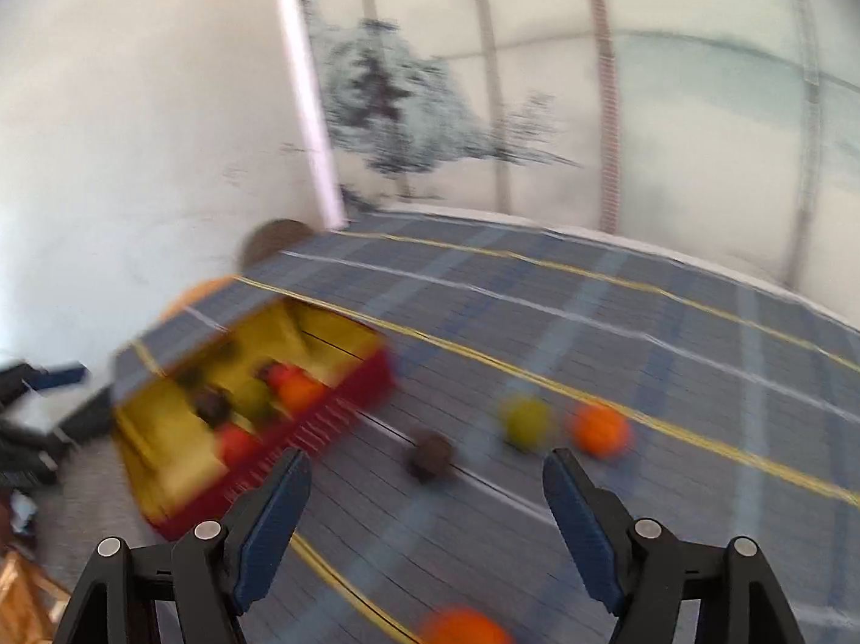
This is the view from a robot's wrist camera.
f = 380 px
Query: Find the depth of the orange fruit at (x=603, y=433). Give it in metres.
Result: Estimated at 0.224 metres.
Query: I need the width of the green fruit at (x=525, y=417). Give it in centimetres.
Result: 3.2 centimetres, roughly.
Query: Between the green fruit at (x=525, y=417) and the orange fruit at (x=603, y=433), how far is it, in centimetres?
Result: My estimate is 5.5 centimetres.
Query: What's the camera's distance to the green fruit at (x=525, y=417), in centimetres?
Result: 23.9 centimetres.
